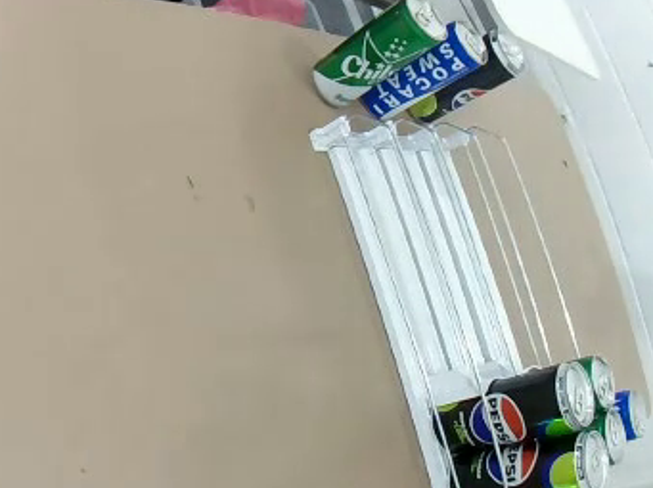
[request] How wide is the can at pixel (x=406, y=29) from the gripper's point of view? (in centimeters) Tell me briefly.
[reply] It measures about 4.5 cm.
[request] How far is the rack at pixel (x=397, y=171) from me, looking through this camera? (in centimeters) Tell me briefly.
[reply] Its depth is about 68.0 cm.
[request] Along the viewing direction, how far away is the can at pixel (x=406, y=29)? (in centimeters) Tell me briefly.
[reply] Roughly 55.1 cm from the viewpoint.
